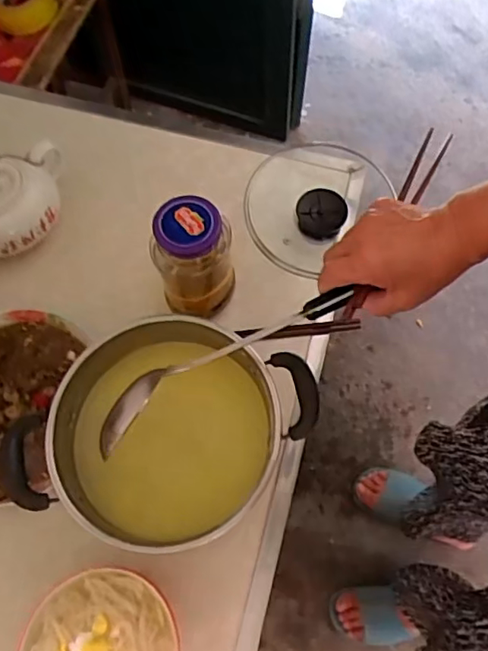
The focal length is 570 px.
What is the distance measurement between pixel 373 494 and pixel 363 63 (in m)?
1.215

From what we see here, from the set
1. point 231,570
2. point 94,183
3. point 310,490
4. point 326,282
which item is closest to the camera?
point 326,282

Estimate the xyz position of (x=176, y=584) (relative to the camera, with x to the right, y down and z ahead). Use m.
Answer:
(-0.069, 0.267, 0.619)

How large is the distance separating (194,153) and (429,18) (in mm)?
1239

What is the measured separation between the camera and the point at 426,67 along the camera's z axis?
1.591 meters

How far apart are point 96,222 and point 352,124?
0.959m

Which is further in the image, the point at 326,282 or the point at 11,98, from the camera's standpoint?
the point at 11,98

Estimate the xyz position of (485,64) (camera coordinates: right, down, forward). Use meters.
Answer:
(0.704, -0.759, 1.564)

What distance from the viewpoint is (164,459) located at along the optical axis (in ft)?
2.005

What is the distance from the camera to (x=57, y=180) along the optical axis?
2.599ft

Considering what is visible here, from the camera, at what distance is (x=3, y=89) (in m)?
0.910

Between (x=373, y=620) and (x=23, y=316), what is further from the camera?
(x=373, y=620)

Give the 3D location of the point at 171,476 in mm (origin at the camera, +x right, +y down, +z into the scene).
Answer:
(-75, 157, 614)

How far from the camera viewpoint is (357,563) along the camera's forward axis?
111.2cm

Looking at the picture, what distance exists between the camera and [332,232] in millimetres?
757

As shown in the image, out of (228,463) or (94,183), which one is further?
(94,183)

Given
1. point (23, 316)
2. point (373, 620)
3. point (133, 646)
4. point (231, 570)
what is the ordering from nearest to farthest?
1. point (133, 646)
2. point (231, 570)
3. point (23, 316)
4. point (373, 620)

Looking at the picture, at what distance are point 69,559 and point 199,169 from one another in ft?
1.844

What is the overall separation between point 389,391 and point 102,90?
1067mm

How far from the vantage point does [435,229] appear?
42.5 centimetres

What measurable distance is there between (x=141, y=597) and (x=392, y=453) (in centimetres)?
75.0

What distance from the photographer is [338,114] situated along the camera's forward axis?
4.970 feet

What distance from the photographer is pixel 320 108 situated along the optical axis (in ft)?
5.069
